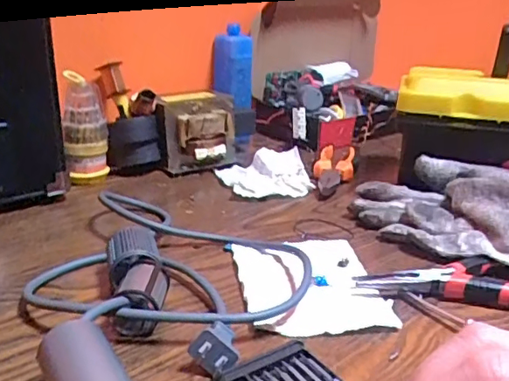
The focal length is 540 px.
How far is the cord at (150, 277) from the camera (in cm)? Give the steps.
Opposite edges: (25, 286), (310, 286)
Actual size ≈ 21.7 cm
Size in pixels = 310 - 25 = 285 px
Depth = focal length * actual size / size in pixels = 540 * 21.7 / 285 = 41.1 cm
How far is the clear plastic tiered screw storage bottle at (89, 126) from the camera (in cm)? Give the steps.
Opposite edges: (75, 71), (84, 183)
Actual size ≈ 11.5 cm
Size in pixels = sqrt((84 - 75)^2 + (183 - 71)^2) = 112 px
Depth = focal length * actual size / size in pixels = 540 * 11.5 / 112 = 55.4 cm
